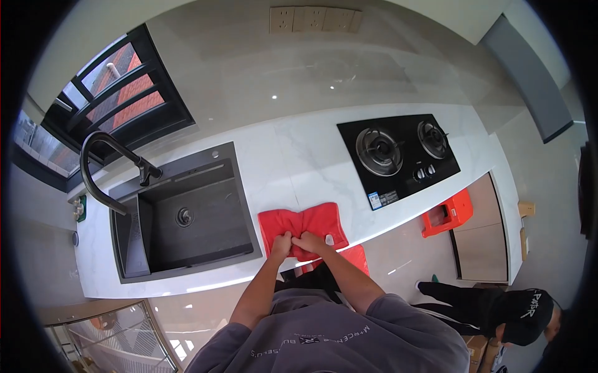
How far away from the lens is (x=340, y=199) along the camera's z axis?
726 mm

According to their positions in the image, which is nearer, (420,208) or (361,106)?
(420,208)

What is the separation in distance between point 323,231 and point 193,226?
2.152ft

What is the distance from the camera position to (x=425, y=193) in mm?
765

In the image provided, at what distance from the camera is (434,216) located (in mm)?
1592

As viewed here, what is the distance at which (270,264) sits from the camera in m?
0.512

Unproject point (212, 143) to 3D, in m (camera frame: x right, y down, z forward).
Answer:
(-0.385, -0.198, 0.738)

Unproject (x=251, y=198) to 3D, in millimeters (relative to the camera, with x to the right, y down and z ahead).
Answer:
(-187, 30, 684)

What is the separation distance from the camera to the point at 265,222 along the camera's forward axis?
0.642m

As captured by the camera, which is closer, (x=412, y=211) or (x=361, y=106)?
(x=412, y=211)

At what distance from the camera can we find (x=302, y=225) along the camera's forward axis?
653 mm

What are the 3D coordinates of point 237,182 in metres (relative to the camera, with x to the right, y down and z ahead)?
(-0.251, -0.029, 0.707)

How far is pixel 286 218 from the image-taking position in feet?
2.108

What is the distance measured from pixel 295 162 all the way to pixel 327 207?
21.2 cm

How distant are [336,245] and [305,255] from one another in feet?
0.388

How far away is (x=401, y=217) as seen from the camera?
0.738 metres

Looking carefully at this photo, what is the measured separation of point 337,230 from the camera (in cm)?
67.3

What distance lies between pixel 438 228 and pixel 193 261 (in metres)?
2.044

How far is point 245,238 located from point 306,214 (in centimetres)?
35.4

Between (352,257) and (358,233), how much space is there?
37.2 cm
